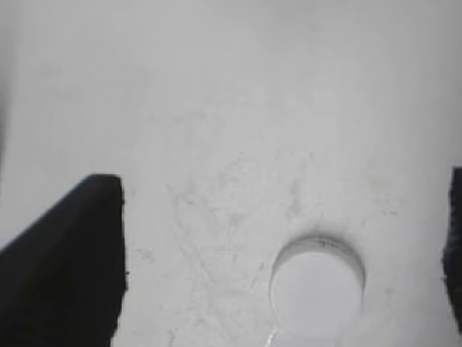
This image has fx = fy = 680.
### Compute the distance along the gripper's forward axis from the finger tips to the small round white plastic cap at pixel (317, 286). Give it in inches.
4.7 inches ahead.

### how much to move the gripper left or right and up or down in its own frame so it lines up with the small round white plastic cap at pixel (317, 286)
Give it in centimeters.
The alignment correction needed for the small round white plastic cap at pixel (317, 286) in the end effector's frame is 1.4 centimeters to the right and 12.1 centimeters down.

